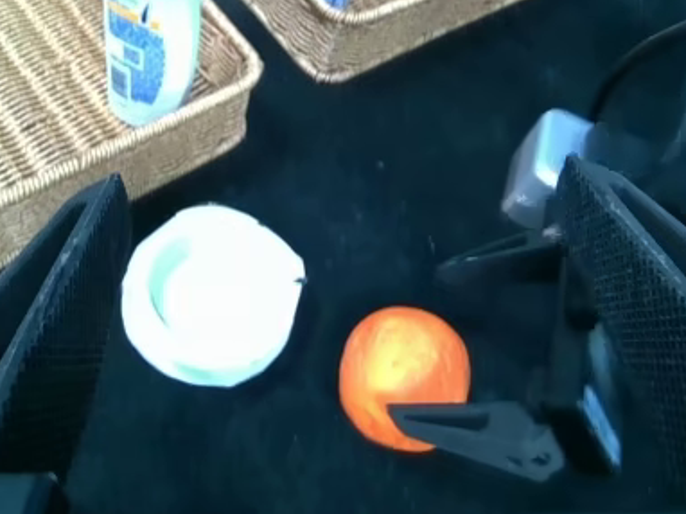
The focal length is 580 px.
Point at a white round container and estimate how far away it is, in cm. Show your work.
Location: (211, 292)
Edges: (181, 381), (238, 211)
Apparent size = √((238 − 181)² + (381 − 211)²) = 179 px
True size ≈ 10.4 cm
Depth = focal length × true size ÷ apparent size = 580 × 10.4 ÷ 179 = 33.7 cm
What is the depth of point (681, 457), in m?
0.086
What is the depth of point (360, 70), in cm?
49.4
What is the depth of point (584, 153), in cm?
20.2
